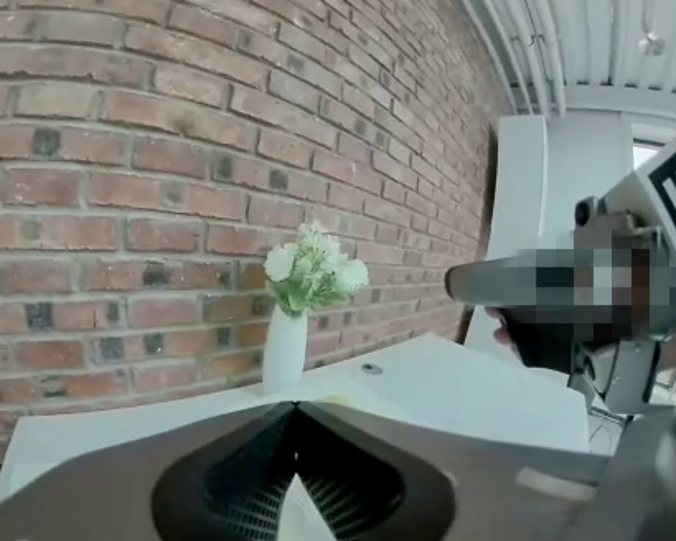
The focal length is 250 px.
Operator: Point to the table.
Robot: (477,381)
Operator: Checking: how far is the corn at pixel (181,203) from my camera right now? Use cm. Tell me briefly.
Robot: I'd need a view that shows the corn, and this one doesn't.
